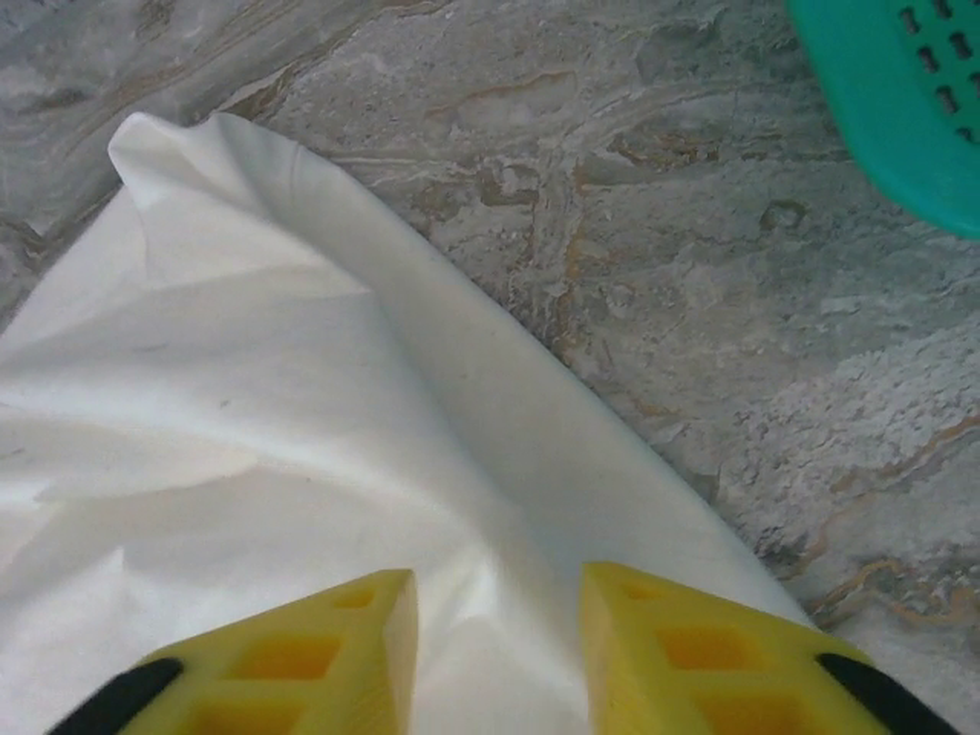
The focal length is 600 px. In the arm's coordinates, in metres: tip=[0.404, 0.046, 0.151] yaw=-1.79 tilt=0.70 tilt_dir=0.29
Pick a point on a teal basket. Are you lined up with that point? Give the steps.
Teal basket: at (896, 62)
Spot straight below the gripper: (634, 517)
Error right in the image ≈ 0.094 m
Error up in the image ≈ 0.146 m
Image right, in the arm's axes = (cos(yaw), sin(yaw)) = (cos(-1.79), sin(-1.79)) = (-0.217, -0.976)
Image up, in the arm's axes = (-sin(yaw), cos(yaw)) = (0.976, -0.217)
Move = error right · image right + error up · image up = 0.094 · (-0.217, -0.976) + 0.146 · (0.976, -0.217) = (0.122, -0.123) m
New position = tip + move = (0.404, 0.046) + (0.122, -0.123) = (0.526, -0.077) m
Length of the move = √(0.122² + (-0.123)²) = 0.173 m
Lined up (within 0.02 m)? 0.173 ≥ 0.02, so no
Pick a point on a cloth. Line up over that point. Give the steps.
Cloth: at (267, 405)
Spot straight below the gripper: (634, 517)
Error right in the image ≈ -0.139 m
Error up in the image ≈ 0.044 m
Image right, in the arm's axes = (cos(yaw), sin(yaw)) = (cos(-1.79), sin(-1.79)) = (-0.217, -0.976)
Image up, in the arm's axes = (-sin(yaw), cos(yaw)) = (0.976, -0.217)
Move = error right · image right + error up · image up = -0.139 · (-0.217, -0.976) + 0.044 · (0.976, -0.217) = (0.073, 0.126) m
New position = tip + move = (0.404, 0.046) + (0.073, 0.126) = (0.477, 0.172) m
Length of the move = √(0.073² + 0.126²) = 0.146 m
Already lined up (within 0.02 m)? 0.146 ≥ 0.02, so no
